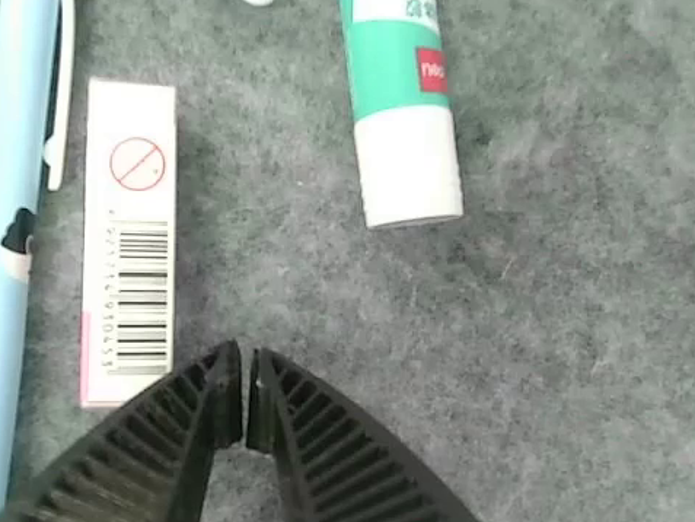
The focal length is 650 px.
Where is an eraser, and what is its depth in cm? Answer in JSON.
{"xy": [127, 239], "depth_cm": 11.7}
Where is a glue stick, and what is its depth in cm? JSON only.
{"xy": [395, 73], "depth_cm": 12.8}
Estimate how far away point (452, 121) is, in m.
0.13
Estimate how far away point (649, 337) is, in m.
0.15
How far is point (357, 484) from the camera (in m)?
0.10
